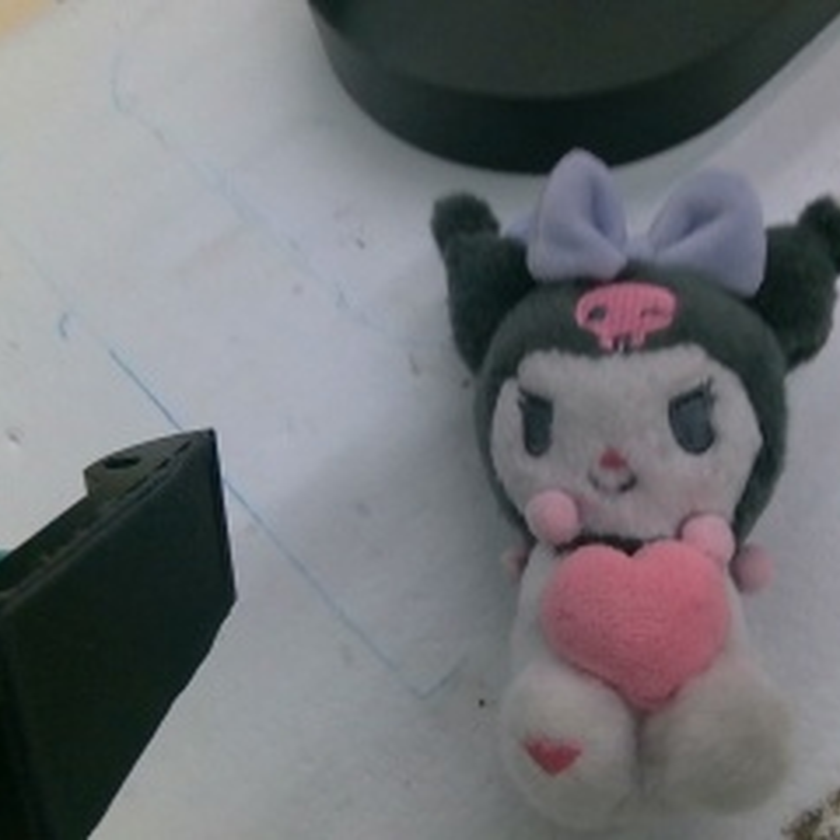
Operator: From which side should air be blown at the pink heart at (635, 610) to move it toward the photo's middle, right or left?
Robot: right
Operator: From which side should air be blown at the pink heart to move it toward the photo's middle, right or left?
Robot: right
